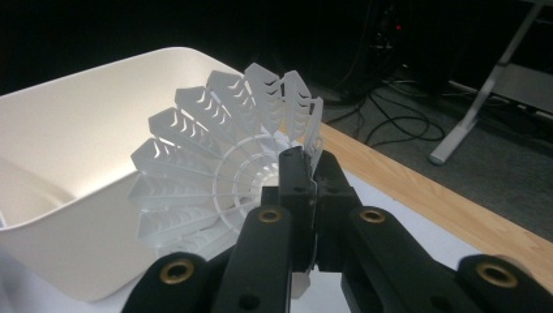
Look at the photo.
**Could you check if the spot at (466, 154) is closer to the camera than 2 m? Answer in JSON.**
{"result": true}

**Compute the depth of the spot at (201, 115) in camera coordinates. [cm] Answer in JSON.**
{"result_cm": 15.3}

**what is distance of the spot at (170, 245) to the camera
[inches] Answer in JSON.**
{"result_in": 5.5}

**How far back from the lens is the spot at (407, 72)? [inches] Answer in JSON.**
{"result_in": 77.6}

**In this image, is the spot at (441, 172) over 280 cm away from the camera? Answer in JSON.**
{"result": false}

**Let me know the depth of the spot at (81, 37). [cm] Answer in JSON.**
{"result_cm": 97.1}

